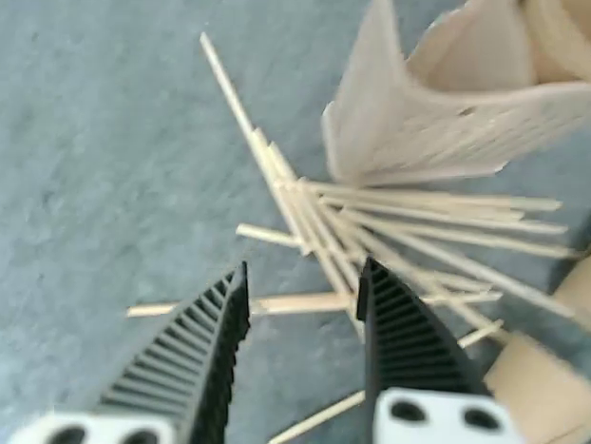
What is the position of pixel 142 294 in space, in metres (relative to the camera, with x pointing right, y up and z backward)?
(-0.108, -0.051, -0.304)

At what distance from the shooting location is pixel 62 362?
0.968 ft

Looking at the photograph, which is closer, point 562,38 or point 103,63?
point 562,38

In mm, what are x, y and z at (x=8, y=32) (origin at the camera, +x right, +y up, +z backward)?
(-231, 152, -346)

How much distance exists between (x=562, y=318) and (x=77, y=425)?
1.097ft

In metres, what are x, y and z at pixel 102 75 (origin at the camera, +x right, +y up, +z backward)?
(-0.151, 0.114, -0.338)

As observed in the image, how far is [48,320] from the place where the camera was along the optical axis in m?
0.300

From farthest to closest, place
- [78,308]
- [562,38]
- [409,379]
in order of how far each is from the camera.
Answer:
[78,308] → [562,38] → [409,379]

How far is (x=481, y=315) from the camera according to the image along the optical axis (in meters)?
0.310

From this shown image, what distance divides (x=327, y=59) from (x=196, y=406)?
0.320 meters

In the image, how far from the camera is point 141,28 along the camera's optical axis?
34.6cm

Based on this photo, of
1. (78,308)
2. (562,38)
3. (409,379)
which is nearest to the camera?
(409,379)

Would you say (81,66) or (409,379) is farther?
(81,66)

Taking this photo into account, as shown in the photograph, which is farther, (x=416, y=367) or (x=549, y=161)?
(x=549, y=161)

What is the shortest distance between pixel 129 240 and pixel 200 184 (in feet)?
0.211

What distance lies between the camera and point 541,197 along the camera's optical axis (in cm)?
32.5

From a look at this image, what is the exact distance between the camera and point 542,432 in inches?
9.77

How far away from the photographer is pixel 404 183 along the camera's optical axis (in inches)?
12.76

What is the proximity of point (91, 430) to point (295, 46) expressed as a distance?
1.094ft

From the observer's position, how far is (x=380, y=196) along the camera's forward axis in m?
0.322

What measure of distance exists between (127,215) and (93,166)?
4.6cm

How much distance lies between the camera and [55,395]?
0.955ft
